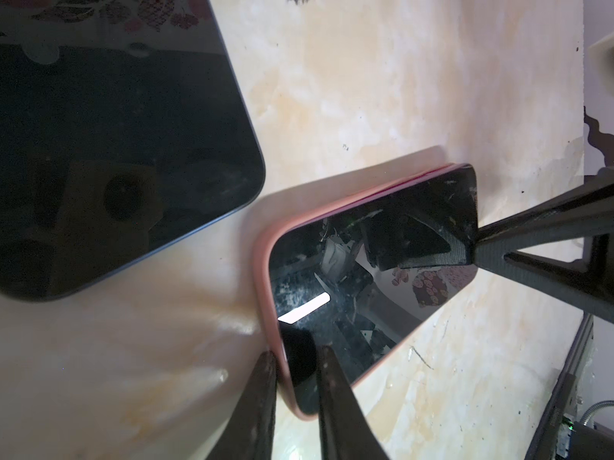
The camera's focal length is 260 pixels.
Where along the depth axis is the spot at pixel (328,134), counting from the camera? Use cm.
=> 11.1cm
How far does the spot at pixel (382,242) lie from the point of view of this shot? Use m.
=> 0.118m
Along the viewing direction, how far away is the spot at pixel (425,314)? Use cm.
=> 14.2cm
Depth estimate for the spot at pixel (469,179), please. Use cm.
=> 15.8cm
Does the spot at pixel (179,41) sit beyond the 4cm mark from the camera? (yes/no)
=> yes
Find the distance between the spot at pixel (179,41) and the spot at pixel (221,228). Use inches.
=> 2.0in
